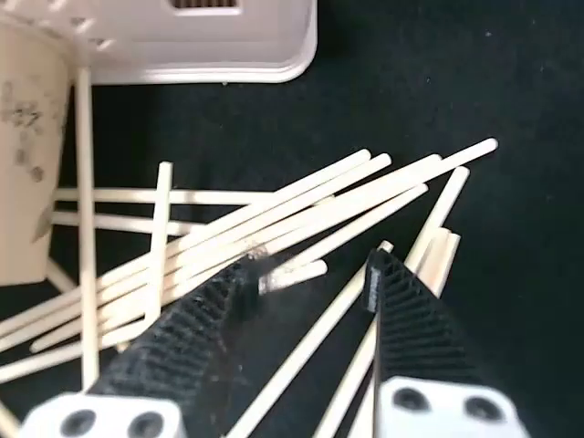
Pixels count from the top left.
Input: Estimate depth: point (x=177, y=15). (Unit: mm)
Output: Its depth is about 138 mm.
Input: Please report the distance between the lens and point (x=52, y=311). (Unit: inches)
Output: It's roughly 7.3 in from the lens.
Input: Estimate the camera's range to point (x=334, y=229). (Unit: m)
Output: Approximately 0.185 m.
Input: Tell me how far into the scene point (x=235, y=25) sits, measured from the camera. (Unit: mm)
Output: That's 146 mm.
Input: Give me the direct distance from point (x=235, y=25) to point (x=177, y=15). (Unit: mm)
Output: I get 20 mm.
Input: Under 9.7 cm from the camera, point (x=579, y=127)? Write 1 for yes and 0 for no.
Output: 0
